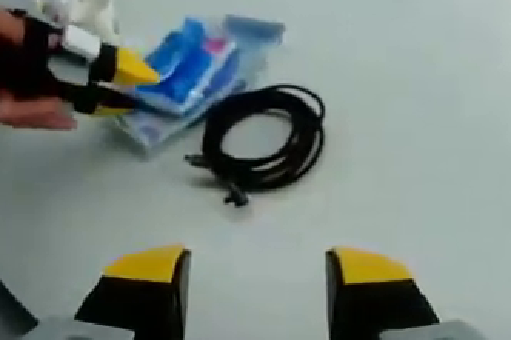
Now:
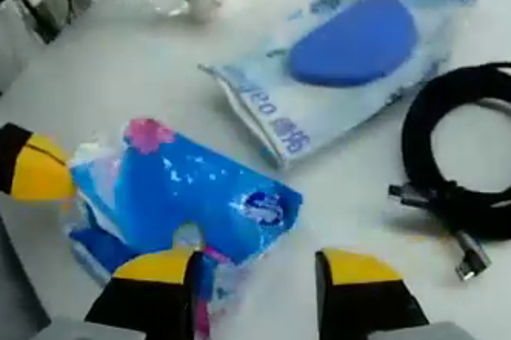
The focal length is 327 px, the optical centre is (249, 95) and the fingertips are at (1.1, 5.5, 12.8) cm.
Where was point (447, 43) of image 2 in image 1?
[246, 72]
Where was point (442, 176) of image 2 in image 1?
[222, 151]
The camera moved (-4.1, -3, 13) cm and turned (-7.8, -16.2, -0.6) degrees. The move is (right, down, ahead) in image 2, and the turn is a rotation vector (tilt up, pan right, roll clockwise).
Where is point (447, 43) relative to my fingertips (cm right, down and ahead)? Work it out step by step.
In image 1: (246, 72)
Lens distortion: too large to triangulate
Depth by eye ≈ 19.0 cm
Right of the camera ≈ 13.4 cm
Down from the camera ≈ -3.5 cm
From the fingertips = (right, down, depth) - fingertips = (13.4, -3.5, 19.0) - (1.1, 5.5, 12.8) = (12.3, -9.0, 6.2) cm
Between the fingers? no
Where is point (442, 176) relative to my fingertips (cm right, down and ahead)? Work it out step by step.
In image 1: (222, 151)
Lens distortion: too large to triangulate
Depth by eye ≈ 13.3 cm
Right of the camera ≈ 9.2 cm
Down from the camera ≈ 3.8 cm
From the fingertips = (right, down, depth) - fingertips = (9.2, 3.8, 13.3) - (1.1, 5.5, 12.8) = (8.1, -1.7, 0.5) cm
Between the fingers? no
